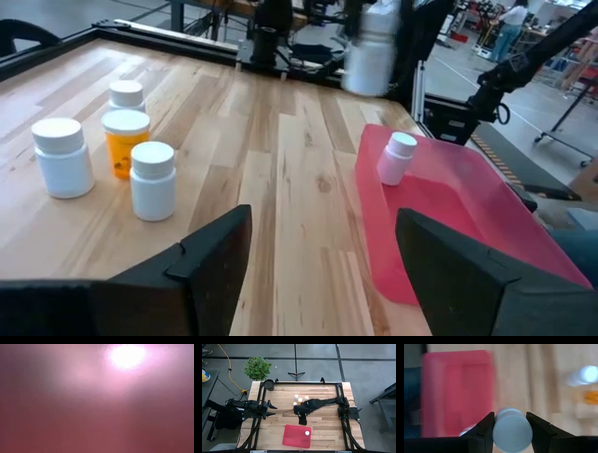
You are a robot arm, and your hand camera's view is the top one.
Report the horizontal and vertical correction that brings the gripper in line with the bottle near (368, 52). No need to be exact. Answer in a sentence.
You'd go 5 centimetres to the right and 6 centimetres up.
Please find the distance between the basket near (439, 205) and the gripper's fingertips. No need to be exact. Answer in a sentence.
The gap is 38 centimetres.
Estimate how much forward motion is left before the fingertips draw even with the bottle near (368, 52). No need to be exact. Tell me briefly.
About 20 centimetres, forward only.
